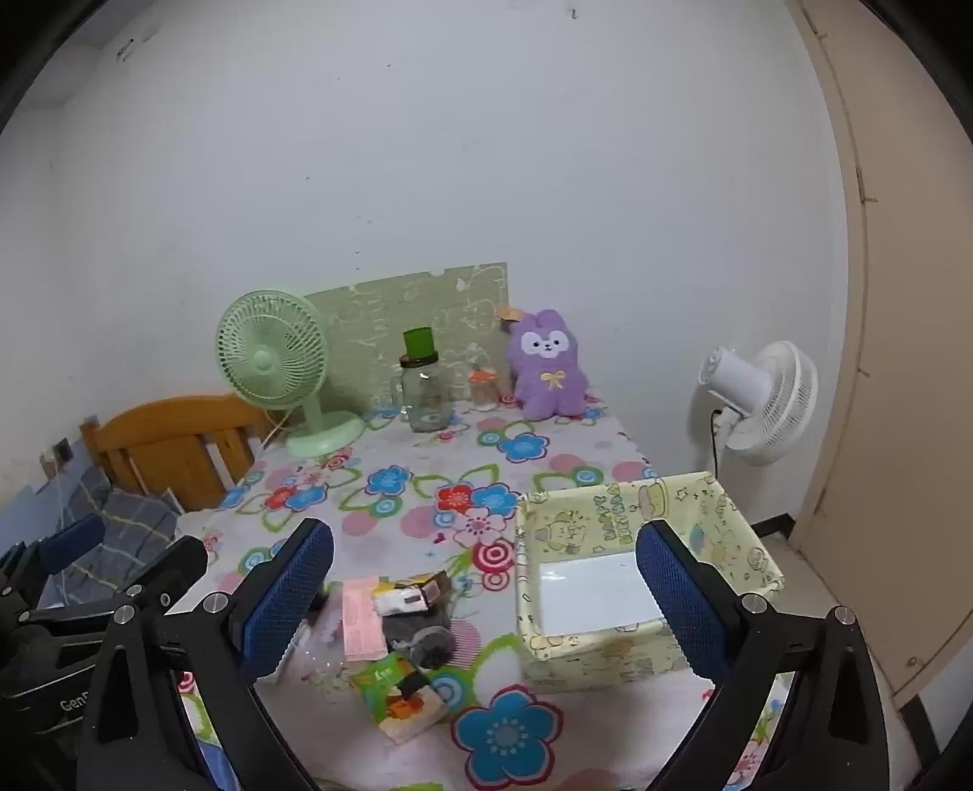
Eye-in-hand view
Between the pale yellow paper box at 593,520 and the green desk fan at 272,347, which is nearer the lens?
a. the pale yellow paper box
b. the green desk fan
a

How far is the purple plush bunny at 542,353 from where the picture was taken?
a. 41.5 cm
b. 68.0 cm
b

How far are the pale yellow paper box at 593,520 and the green desk fan at 272,347 from each other?
a. 52.7 cm
b. 34.9 cm
a

How wide is the purple plush bunny at 542,353 where the fingers would close on it?
a. 7.9 cm
b. 5.2 cm
c. 11.9 cm
d. 18.0 cm
c

From where this photo was taken, how far away is the wooden headboard at 163,446?
a. 79.7 cm
b. 155.6 cm
a

